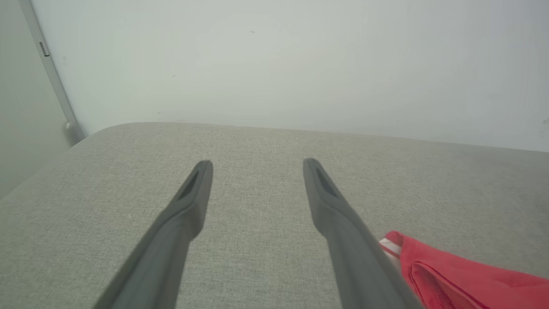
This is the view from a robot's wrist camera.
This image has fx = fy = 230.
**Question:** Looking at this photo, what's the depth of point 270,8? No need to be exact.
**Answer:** 0.51 m.

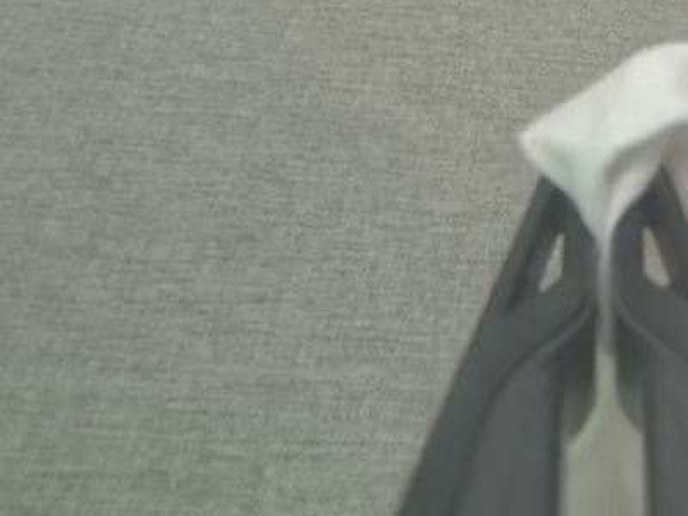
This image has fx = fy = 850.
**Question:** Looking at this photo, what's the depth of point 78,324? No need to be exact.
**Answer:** 0.18 m.

